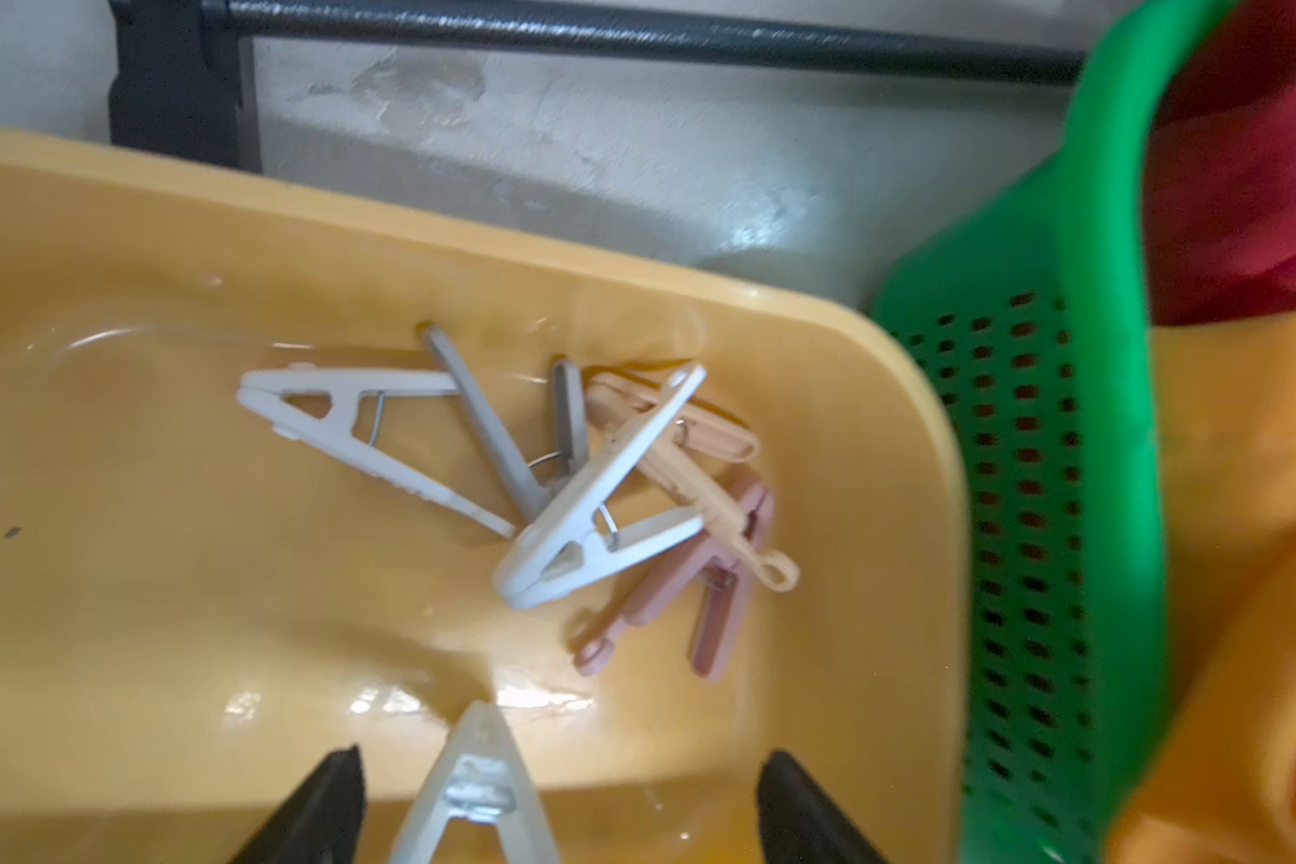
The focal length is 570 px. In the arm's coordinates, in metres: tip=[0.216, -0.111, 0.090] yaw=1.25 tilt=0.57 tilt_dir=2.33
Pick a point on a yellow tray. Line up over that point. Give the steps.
Yellow tray: pixel (39, 445)
Going straight down, the gripper lands at: (497, 612)
Gap right in the picture ≈ -0.103 m
Gap up in the picture ≈ 0.044 m
Picture right, in the arm's axes = (cos(yaw), sin(yaw)) = (cos(1.25), sin(1.25)) = (0.315, 0.949)
Picture up, in the arm's axes = (-sin(yaw), cos(yaw)) = (-0.949, 0.315)
Move = gap right × picture right + gap up × picture up = -0.103 × (0.315, 0.949) + 0.044 × (-0.949, 0.315) = (-0.074, -0.084) m
Goal = tip + move = (0.216, -0.111) + (-0.074, -0.084) = (0.142, -0.195) m
Length of the move = √((-0.074)² + (-0.084)²) = 0.112 m
Lined up before moving (within 0.02 m)? 0.112 ≥ 0.02, so no
